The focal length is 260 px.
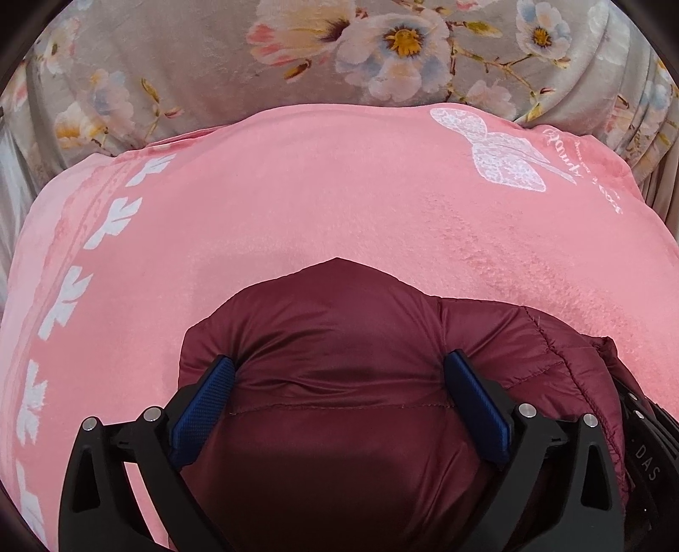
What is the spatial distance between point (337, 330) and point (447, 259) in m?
0.123

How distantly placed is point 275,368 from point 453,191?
23.6cm

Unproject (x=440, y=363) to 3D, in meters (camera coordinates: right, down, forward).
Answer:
(0.045, 0.035, 0.108)

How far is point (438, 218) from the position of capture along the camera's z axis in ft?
0.708

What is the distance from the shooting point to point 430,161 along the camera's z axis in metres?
0.275

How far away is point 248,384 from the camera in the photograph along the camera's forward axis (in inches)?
4.21

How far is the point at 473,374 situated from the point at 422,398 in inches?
0.96

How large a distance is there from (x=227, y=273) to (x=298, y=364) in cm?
12.9

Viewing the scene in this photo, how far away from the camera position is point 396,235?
0.207m

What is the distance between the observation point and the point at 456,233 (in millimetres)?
203

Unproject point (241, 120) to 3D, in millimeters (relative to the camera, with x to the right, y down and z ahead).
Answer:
(-196, -324, 418)

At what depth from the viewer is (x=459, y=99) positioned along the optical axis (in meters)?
0.395

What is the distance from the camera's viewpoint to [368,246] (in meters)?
0.202

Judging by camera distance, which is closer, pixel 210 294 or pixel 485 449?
pixel 485 449

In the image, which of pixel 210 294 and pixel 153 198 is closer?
pixel 210 294

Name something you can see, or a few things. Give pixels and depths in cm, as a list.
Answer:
- maroon jacket (348, 323): 10.3 cm
- pink blanket (297, 204): 24.5 cm

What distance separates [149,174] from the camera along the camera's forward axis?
1.146 feet

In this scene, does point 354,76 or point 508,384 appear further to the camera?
point 354,76
